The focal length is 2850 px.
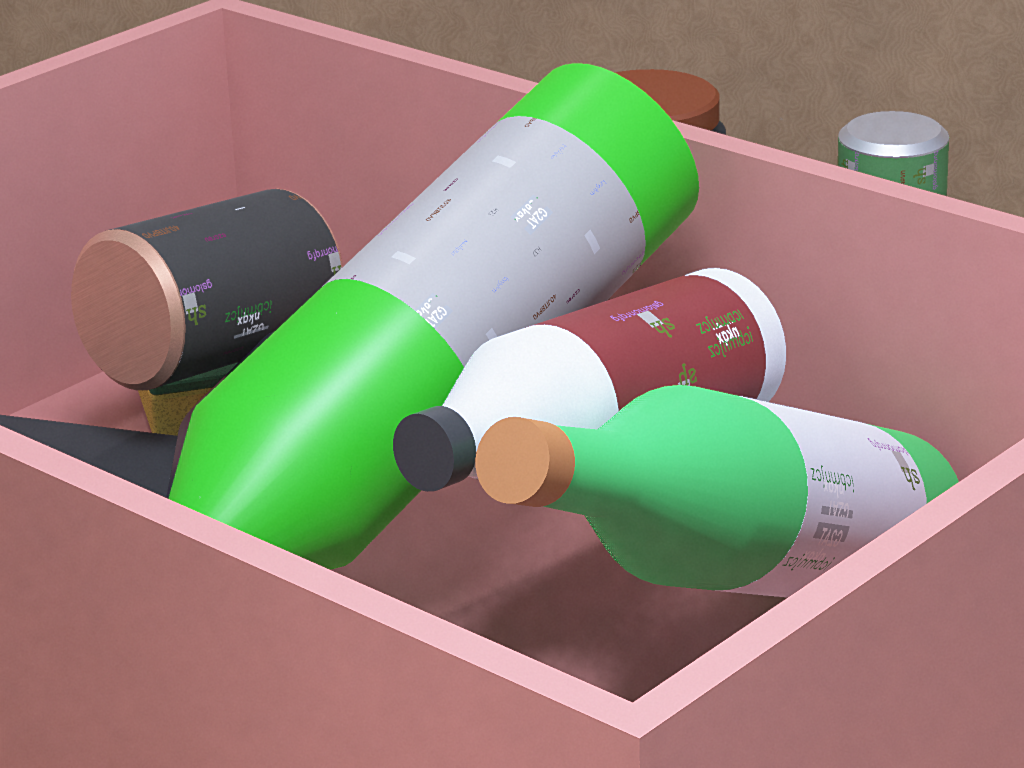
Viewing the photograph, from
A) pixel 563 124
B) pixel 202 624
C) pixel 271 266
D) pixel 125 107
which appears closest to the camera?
pixel 202 624

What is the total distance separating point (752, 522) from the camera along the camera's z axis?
1.053 metres

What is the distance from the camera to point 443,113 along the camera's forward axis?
137.1 cm

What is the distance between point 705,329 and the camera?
1.151 meters

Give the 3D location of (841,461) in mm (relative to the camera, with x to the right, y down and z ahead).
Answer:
(129, 30, 1116)

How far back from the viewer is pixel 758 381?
1.176 m

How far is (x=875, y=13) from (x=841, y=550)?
25.47 inches

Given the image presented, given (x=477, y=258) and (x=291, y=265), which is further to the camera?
(x=291, y=265)

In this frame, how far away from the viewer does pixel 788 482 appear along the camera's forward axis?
3.514 ft

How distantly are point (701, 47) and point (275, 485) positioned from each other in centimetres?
71.5

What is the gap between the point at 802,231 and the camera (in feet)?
4.087

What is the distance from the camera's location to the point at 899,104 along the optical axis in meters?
1.715

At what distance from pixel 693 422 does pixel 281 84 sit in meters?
0.465

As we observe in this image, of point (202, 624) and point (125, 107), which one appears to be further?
point (125, 107)

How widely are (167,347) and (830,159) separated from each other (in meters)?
0.607

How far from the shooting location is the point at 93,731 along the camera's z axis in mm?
1046

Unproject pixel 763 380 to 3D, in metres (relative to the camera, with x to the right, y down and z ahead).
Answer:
(0.104, -0.001, 1.179)

